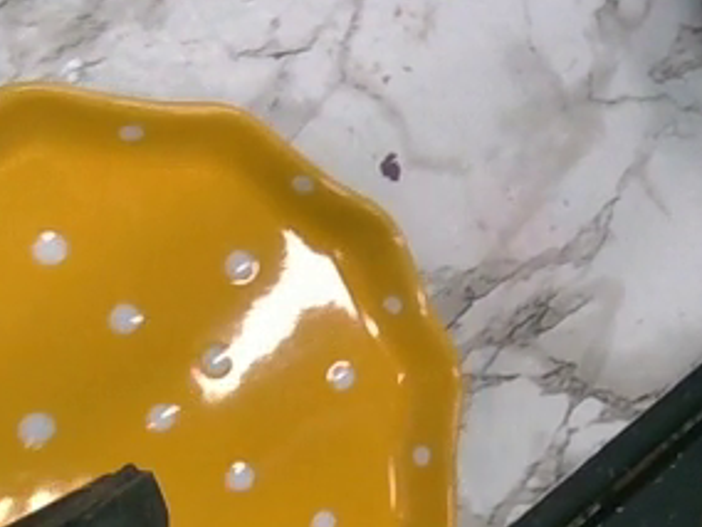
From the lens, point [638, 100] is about 15.2 inches away.
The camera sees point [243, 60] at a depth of 13.0 inches.
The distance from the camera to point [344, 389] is 11.5 inches.
